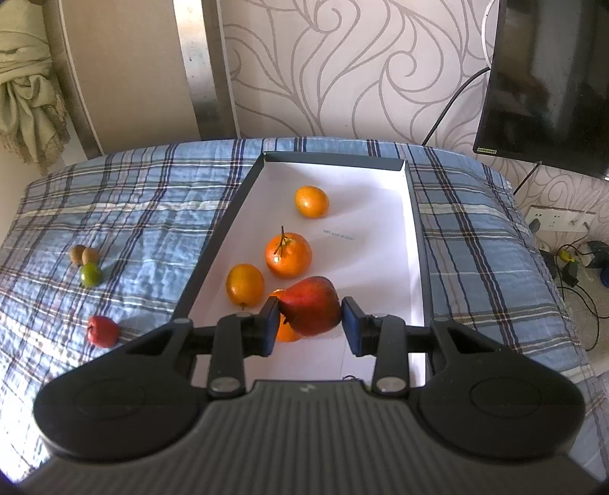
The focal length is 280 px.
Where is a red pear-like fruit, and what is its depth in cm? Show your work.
Location: (312, 307)
Edges: (299, 281), (323, 333)
Span in the image = sqrt((323 - 299)**2 + (333 - 281)**2) = 57 px
Real span ~ 2.7 cm
Depth = focal length * real span / span in the image = 280 * 2.7 / 57 = 13.3 cm
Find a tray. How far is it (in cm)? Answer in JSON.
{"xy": [213, 251], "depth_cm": 22.9}
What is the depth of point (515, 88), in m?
0.326
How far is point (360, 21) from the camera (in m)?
0.364
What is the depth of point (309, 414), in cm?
4.7
